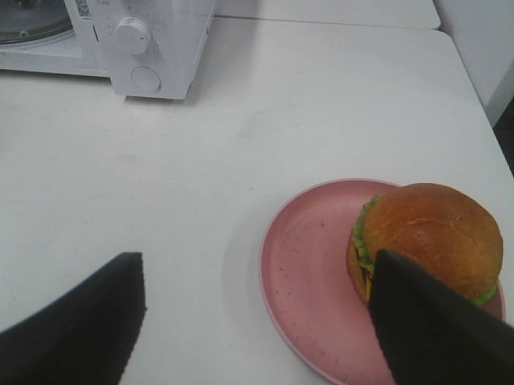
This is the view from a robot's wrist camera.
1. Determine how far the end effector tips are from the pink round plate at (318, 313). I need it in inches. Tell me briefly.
Around 10.2 inches to the pink round plate.
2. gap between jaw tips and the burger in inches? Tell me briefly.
8.9 inches, roughly.
